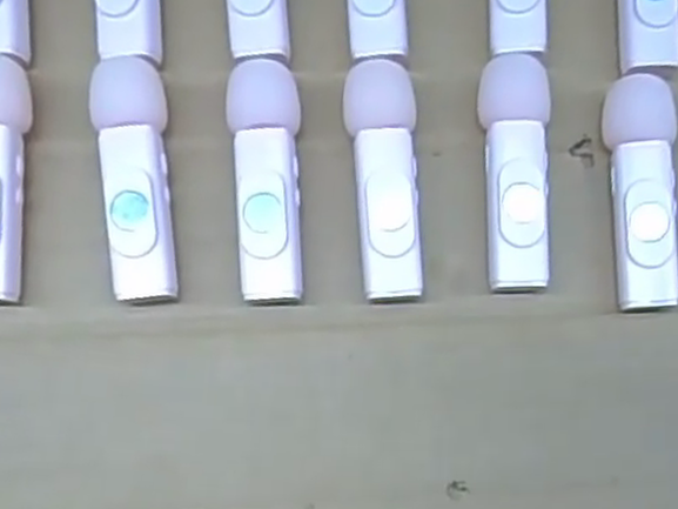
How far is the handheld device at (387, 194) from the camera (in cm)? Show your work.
Endpoints: (379, 57), (387, 300)
Real size ≈ 6.6 cm
Size in pixels = √((387 − 379)² + (300 − 57)²) = 243 px
Focal length ≈ 880 px
Depth = focal length × real size / size in pixels = 880 × 6.6 / 243 = 23.9 cm
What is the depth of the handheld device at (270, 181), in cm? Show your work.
Endpoints: (262, 58), (267, 302)
Real size ≈ 6.6 cm
Size in pixels = √((267 − 262)² + (302 − 58)²) = 244 px
Depth = focal length × real size / size in pixels = 880 × 6.6 / 244 = 23.8 cm
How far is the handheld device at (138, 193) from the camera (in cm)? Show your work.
Endpoints: (123, 56), (141, 302)
Real size ≈ 6.6 cm
Size in pixels = √((141 − 123)² + (302 − 56)²) = 247 px
Depth = focal length × real size / size in pixels = 880 × 6.6 / 247 = 23.5 cm
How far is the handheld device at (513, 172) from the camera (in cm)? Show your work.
Endpoints: (513, 53), (513, 291)
Real size ≈ 6.6 cm
Size in pixels = 291 − 53 = 238 px
Depth = focal length × real size / size in pixels = 880 × 6.6 / 238 = 24.4 cm
